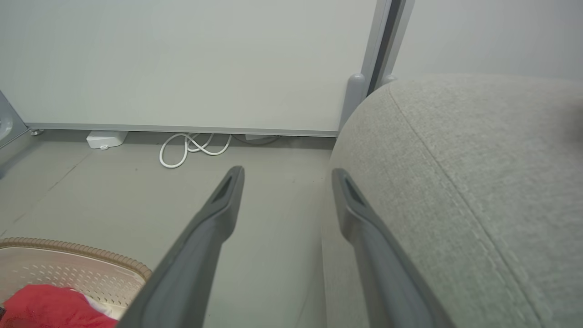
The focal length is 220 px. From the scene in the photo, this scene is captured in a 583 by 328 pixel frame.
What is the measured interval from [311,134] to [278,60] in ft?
0.72

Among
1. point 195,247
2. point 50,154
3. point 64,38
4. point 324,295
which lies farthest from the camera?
point 50,154

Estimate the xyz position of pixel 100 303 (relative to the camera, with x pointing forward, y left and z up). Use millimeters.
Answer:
(332, 297, -221)

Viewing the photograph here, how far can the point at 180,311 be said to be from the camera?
0.176 ft

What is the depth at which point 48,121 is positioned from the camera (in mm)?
608

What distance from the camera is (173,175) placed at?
0.59 meters

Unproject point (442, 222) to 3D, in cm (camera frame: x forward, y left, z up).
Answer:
(11.5, -8.0, -3.2)

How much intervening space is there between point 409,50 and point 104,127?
0.82m

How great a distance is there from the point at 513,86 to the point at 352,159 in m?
0.15

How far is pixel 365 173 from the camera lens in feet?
0.63

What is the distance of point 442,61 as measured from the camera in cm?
50.2

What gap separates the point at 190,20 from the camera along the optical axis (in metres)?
0.45

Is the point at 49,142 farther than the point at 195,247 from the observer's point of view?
Yes

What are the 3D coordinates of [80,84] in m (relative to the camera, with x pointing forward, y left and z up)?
(0.538, 0.528, 0.196)

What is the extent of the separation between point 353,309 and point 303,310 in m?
0.24

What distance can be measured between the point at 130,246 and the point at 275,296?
1.002 ft

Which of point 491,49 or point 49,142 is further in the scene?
point 49,142

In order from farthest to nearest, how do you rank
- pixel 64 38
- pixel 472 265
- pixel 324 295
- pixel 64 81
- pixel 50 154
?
pixel 50 154, pixel 64 81, pixel 64 38, pixel 324 295, pixel 472 265

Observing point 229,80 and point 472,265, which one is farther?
point 229,80

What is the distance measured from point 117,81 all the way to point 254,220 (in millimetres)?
479

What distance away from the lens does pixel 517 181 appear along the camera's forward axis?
0.11 metres

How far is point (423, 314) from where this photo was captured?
50 mm

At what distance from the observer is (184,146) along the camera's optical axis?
676mm
